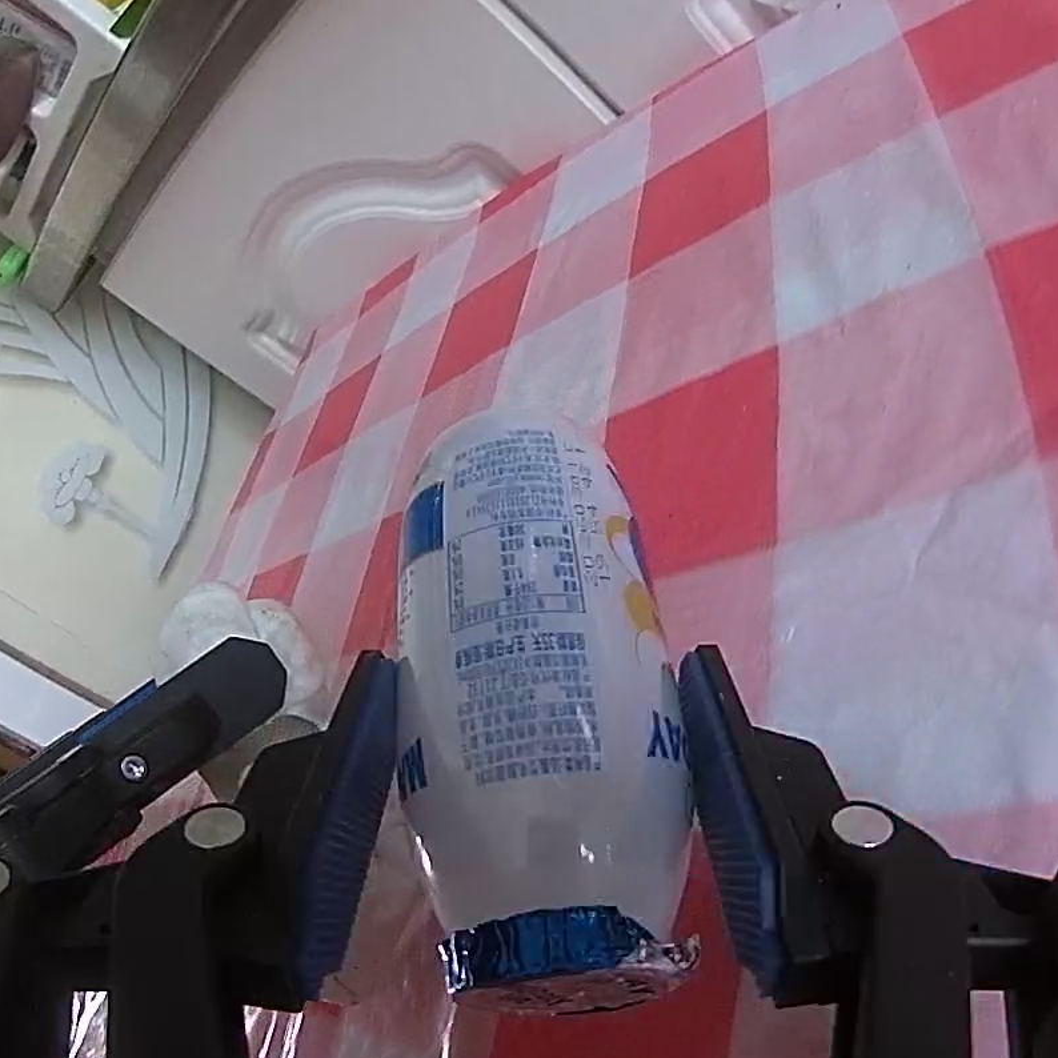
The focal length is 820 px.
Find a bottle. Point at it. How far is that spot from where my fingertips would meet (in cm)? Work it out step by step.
Where the fingertips would meet: at (547, 689), depth: about 12.9 cm
Bottle: at (540, 728), depth: about 9.7 cm
Ahead = object depth - fingertip depth = 9.7 - 12.9 = -3.2 cm
Right of the fingertips: about -0.1 cm
Down from the fingertips: about -0.4 cm
Distance = sqrt(ahead^2 + right^2 + down^2) = sqrt((-3.2)^2 + (-0.1)^2 + (-0.4)^2) = 3.2 cm
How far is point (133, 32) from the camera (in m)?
0.355
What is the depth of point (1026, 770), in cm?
9.8
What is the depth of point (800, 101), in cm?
24.0
